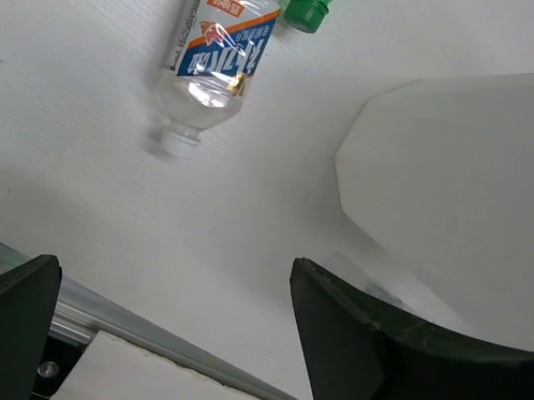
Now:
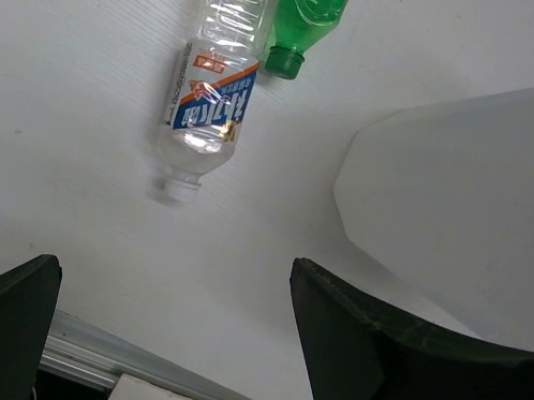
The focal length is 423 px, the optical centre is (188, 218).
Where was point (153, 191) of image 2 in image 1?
[148, 142]
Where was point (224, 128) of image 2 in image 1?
[234, 80]
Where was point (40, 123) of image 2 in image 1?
[26, 54]
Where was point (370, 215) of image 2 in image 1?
[375, 189]
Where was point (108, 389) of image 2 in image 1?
[83, 345]
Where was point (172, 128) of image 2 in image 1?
[175, 74]
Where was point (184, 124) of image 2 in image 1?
[191, 72]
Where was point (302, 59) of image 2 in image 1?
[326, 10]
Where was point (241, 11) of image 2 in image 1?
out of view
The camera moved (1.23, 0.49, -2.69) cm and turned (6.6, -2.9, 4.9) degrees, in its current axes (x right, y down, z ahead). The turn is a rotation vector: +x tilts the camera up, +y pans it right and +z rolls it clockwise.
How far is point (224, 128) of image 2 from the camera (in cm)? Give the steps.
In image 1: (234, 80)
Lens distortion: small
Without the rotation = (234, 80) rotated by (-6.6, 2.9, -4.9) degrees = (244, 127)
Shift in x = 244 - 224 = 20 px
Pixels from centre = 244 - 188 = 56 px
Depth = (focal length · move right - pixels from centre · move ahead) / shift = (423 · 1.23 - 56 · (-2.69)) / 20 = (520.29 - (-150.64)) / 20 = 670.93 / 20 = 33.5 cm
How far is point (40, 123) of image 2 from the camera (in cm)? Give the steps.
In image 1: (26, 54)
Lens distortion: small
Without the rotation = (26, 54) rotated by (-6.6, 2.9, -4.9) degrees = (45, 123)
Shift in x = 45 - 40 = 5 px, too small to triangulate
Depth ≈ 37.2 cm
